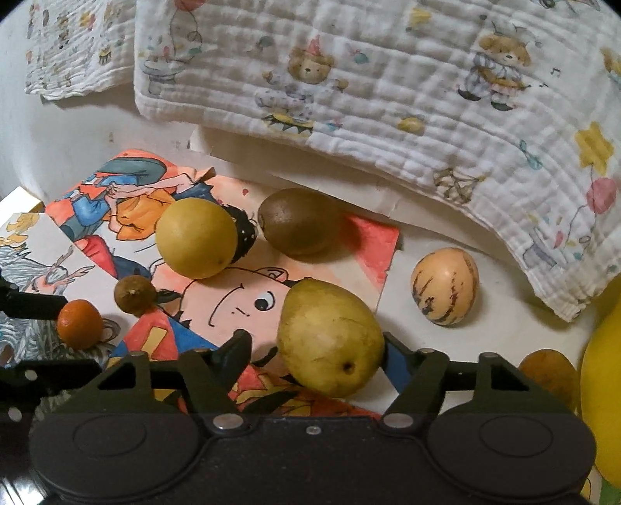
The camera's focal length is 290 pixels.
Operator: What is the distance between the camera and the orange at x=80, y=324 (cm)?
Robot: Around 13.4 cm
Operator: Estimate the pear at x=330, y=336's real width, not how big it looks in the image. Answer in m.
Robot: Around 0.055 m
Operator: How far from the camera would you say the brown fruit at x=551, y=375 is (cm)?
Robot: Around 12.5 cm
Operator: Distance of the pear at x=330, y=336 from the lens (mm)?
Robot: Around 127 mm
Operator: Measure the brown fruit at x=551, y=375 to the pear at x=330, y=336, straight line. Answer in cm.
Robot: Around 14.4 cm
